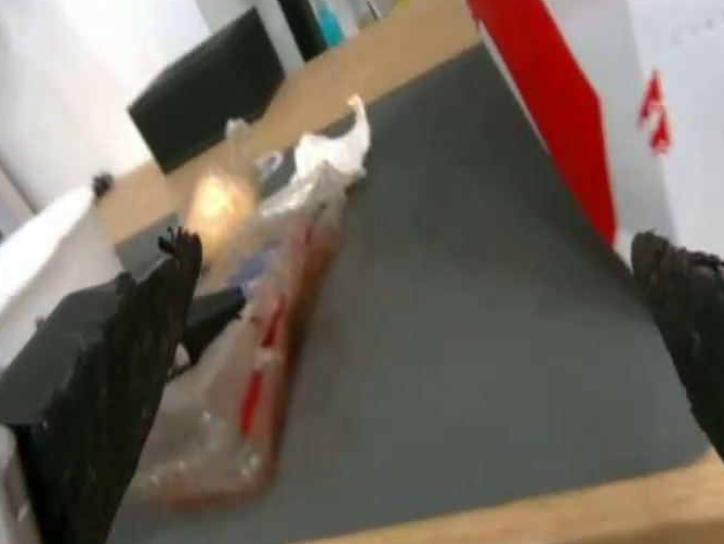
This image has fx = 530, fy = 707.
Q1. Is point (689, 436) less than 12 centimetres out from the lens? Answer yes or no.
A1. No

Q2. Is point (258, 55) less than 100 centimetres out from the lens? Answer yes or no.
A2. Yes

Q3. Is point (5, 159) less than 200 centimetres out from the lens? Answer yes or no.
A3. Yes

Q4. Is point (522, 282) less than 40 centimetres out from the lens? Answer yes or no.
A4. Yes

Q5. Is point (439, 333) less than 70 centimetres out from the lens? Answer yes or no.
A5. Yes

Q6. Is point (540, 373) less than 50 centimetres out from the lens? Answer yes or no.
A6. Yes

